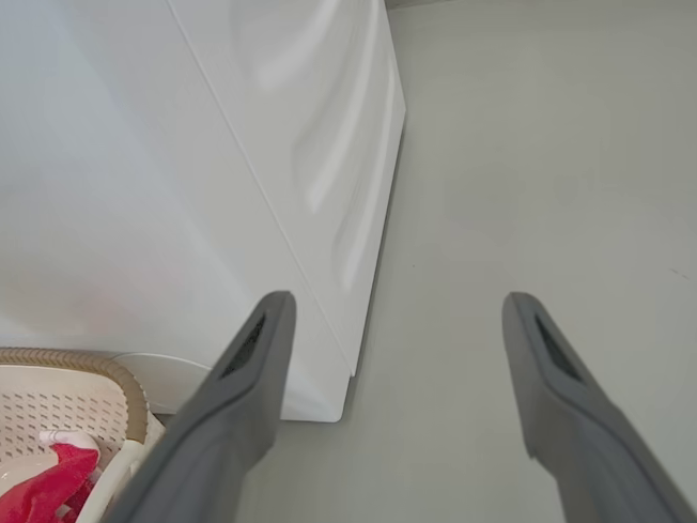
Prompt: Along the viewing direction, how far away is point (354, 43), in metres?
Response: 0.497 metres.

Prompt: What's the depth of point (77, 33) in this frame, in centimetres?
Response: 19.3 centimetres.

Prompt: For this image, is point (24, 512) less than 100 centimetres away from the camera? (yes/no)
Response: Yes.

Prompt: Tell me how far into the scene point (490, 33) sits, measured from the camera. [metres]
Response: 0.856 metres.

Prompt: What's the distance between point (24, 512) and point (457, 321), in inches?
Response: 15.4 inches.

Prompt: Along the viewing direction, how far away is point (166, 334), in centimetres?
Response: 35.5 centimetres.

